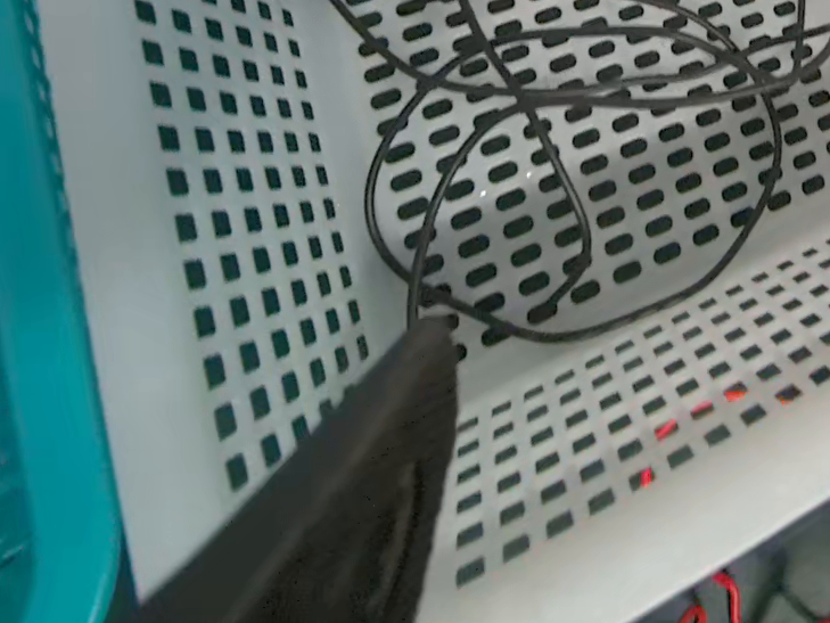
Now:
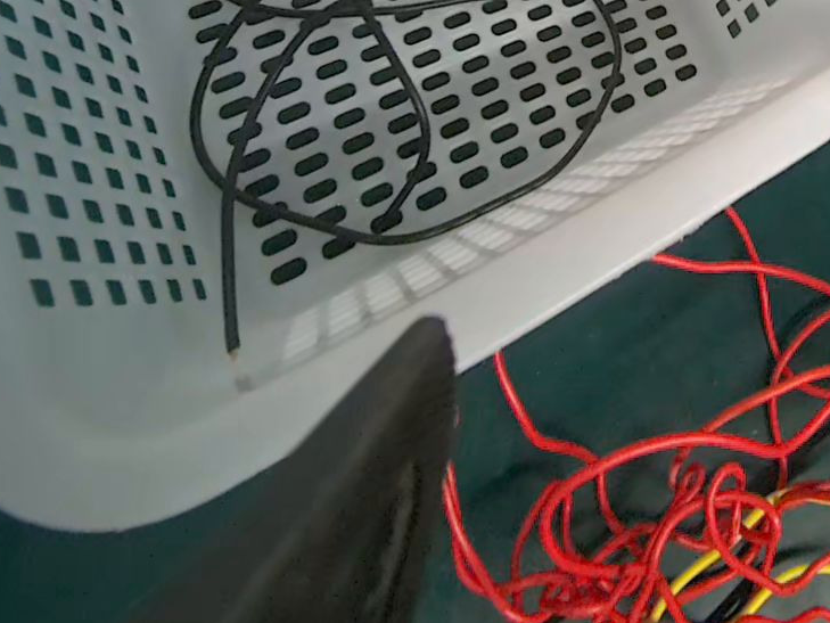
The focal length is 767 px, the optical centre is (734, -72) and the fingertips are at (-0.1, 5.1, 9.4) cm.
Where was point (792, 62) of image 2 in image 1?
out of view
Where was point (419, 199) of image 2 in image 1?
[573, 292]
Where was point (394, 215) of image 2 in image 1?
[549, 307]
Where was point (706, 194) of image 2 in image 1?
out of view
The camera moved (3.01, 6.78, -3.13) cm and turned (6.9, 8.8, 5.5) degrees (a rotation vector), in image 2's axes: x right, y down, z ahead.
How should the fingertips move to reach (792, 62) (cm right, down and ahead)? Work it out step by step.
Same point in image 1: out of view, so can't triangulate
Depth ≈ 29.1 cm
Right of the camera ≈ 2.2 cm
Down from the camera ≈ 4.7 cm
From the fingertips = (right, down, depth) − fingertips = (2.2, 4.7, 29.1) − (-0.1, 5.1, 9.4) = (2.3, -0.4, 19.7) cm
Is that point where the fingertips would close? no
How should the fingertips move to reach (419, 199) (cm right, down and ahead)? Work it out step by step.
Same point in image 1: (573, 292)
Lens distortion: small
With the camera's turn undone = (573, 292) rotated by (-6.9, -8.8, -5.5) degrees = (474, 454)
Shift in y = 454 − 199 = 255 px
Pixels from centre = 454 − (-72) = 526 px
Depth = (focal length × move down − pixels from centre × move ahead) ÷ shift = (767 × 6.78 − 526 × (-3.13)) ÷ 255 = (5200.26 − (-1646.38)) ÷ 255 = 6846.64 ÷ 255 = 26.8 cm
Right of the camera ≈ -11.1 cm
Down from the camera ≈ 8.9 cm
From the fingertips = (right, down, depth) − fingertips = (-11.1, 8.9, 26.8) − (-0.1, 5.1, 9.4) = (-11.0, 3.8, 17.4) cm
Is that point where the fingertips would close? no
